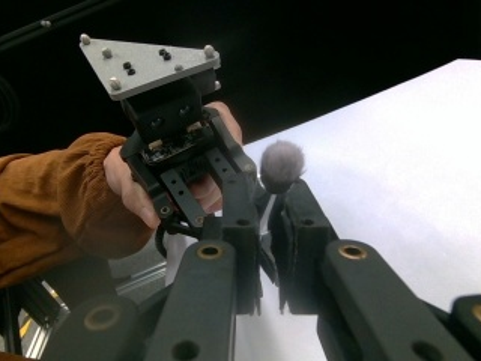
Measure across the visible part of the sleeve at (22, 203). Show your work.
Real size: about 13.7 cm
Edge pixels: (14, 155), (35, 273)
Size in pixels = sqrt((35 - 14)^2 + (273 - 155)^2) = 120 px
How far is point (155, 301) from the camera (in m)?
0.07
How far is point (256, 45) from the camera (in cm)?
91.7
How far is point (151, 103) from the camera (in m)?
0.19
